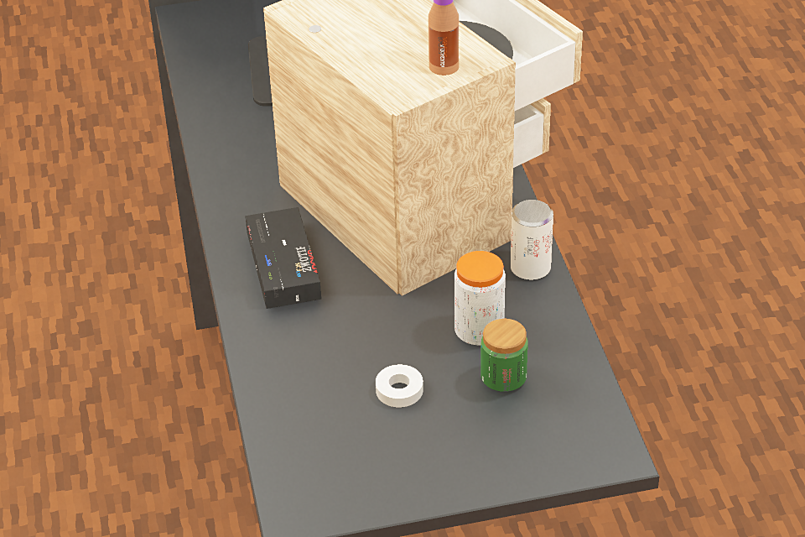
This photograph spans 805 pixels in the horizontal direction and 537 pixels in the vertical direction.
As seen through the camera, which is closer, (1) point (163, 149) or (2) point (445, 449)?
(2) point (445, 449)

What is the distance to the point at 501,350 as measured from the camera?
253.6 centimetres

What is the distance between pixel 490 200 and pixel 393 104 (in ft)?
0.99

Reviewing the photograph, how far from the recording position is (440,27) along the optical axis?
8.336ft

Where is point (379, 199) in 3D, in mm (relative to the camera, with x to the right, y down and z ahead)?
(-36, -108, 2677)

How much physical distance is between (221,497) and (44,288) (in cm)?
82.5

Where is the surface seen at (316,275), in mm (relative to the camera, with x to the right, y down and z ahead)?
(-138, 11, 2746)

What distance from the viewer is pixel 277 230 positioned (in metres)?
2.83

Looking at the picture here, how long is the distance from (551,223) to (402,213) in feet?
0.81

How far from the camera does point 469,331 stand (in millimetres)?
2650

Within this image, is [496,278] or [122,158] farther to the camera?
[122,158]

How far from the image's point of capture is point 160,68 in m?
3.51

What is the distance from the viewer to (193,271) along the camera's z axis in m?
3.89

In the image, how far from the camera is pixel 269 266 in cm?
276.5

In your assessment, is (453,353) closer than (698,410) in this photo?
Yes

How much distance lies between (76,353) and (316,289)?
1372mm

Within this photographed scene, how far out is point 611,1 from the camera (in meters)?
5.00
